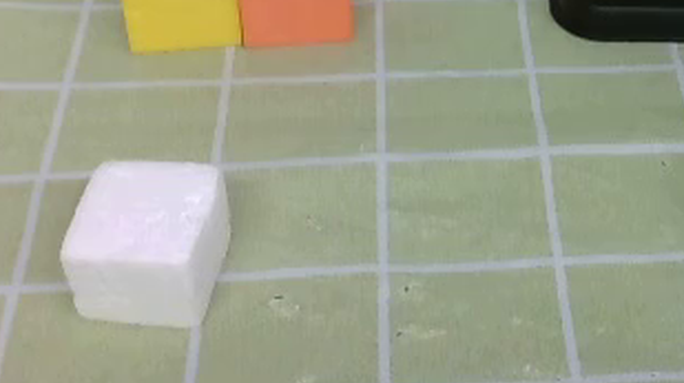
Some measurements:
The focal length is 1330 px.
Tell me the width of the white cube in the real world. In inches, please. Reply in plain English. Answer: Width-wise, the white cube comes in at 1.8 inches.
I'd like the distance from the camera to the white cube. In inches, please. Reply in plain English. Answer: The white cube is at a depth of 14.0 inches.
